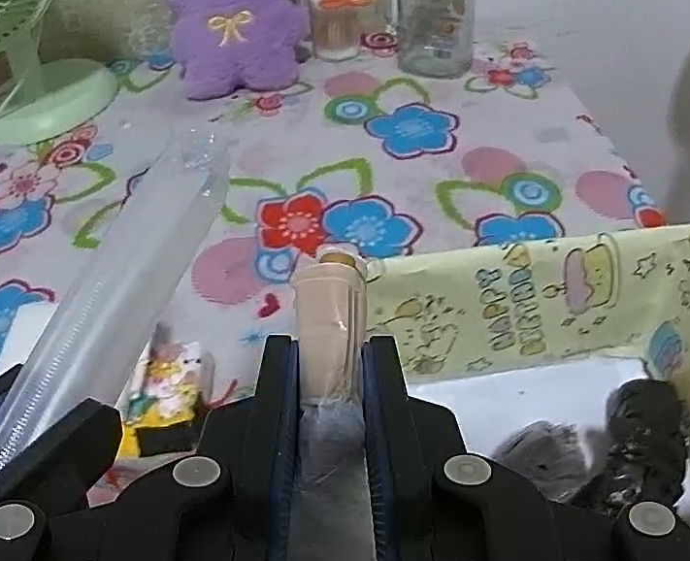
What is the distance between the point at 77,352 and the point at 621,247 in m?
0.242

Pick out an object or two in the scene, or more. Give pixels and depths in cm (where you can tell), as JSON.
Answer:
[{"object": "clear wrapper", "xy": [329, 337]}, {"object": "yellow cartoon-print box", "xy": [536, 308], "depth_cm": 28.5}]

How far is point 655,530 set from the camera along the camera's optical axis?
0.226 feet

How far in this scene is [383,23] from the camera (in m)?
0.683

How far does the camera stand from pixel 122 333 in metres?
0.134

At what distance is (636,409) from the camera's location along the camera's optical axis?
266mm

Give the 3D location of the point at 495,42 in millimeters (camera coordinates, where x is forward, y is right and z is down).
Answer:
(655, 182, -279)

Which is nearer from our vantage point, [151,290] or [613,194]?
[151,290]

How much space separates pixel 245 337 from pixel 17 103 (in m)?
0.420

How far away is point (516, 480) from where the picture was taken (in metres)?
0.082

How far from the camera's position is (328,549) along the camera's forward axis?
0.111 metres

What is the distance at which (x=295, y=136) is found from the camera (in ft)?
1.724

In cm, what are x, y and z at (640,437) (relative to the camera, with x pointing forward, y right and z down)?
(24.8, 13.6, 7.6)

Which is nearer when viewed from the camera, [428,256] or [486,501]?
[486,501]

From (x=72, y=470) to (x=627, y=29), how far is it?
2.755 feet

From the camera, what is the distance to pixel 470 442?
0.980ft

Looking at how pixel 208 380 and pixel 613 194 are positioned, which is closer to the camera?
pixel 208 380

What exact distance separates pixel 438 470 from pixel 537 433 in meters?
0.183
